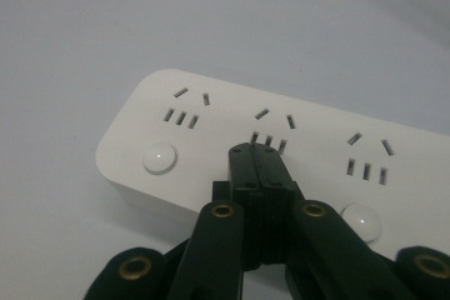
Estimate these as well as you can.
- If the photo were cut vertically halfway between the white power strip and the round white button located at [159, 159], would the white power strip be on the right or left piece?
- right
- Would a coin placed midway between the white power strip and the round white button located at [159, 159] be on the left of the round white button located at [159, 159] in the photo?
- no
